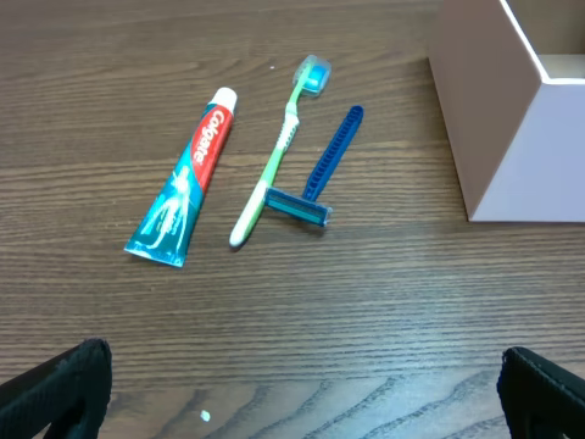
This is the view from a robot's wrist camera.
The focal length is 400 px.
Q1. Tell me if the tube at [189, 177] is beyond 200mm from the camera. (Y/N)
A1. Y.

Q2. Length of the straight line joining the spot at pixel [317, 403] and the tube at [189, 177]? A rough figure will do. Tell me briefly.
A2. Approximately 155mm.

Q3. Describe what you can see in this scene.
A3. A tube of Colgate toothpaste, a green and white toothbrush and a blue razor lie near each other on a brown wood-grain surface. Part of a pale box is in view at the upper right. Two black gripper fingers show at the lower corners.

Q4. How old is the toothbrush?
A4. I can't tell the toothbrush's age from this photo.

Q5. Depth estimate for the spot at pixel [302, 421], please. A rough figure will do. Tell me briefly.
A5. 184mm.

Q6. Depth check: is the spot at pixel [317, 403] in front of the spot at pixel [213, 311] from the camera's point of view? (Y/N)
A6. Y.

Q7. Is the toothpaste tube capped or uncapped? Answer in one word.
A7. Capped

